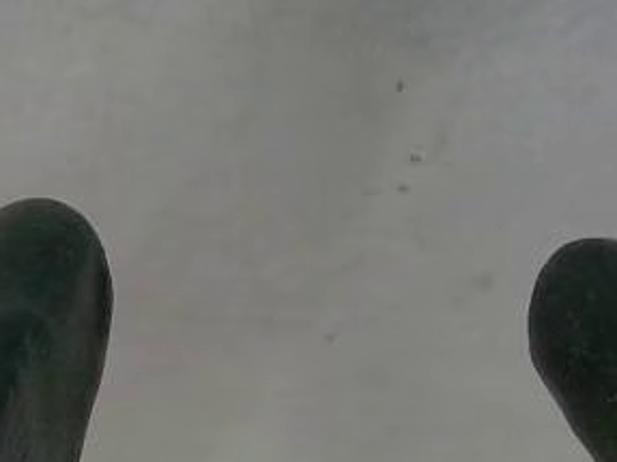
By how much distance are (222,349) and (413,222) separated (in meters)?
0.153

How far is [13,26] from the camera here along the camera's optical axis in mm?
371

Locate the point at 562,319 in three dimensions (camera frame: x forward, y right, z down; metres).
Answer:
(0.102, 0.029, 0.010)

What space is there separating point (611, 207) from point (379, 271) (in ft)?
0.394

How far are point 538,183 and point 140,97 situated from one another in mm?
188

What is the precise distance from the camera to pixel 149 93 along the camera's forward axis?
390 millimetres

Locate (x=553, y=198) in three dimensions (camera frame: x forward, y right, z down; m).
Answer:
(0.418, 0.116, -0.015)

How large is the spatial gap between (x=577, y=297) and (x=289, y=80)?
293mm

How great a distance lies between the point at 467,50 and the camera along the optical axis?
364 mm

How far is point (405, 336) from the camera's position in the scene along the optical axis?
498 millimetres

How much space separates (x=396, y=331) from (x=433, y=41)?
190 millimetres

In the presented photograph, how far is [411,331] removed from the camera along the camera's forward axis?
0.494 metres

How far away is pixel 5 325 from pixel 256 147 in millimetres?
340

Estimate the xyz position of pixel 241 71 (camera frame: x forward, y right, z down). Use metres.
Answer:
(0.379, -0.029, -0.069)

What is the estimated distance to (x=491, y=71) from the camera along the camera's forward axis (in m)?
0.371

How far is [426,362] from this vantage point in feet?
1.684

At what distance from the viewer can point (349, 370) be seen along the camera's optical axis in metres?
0.525

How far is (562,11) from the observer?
0.349m
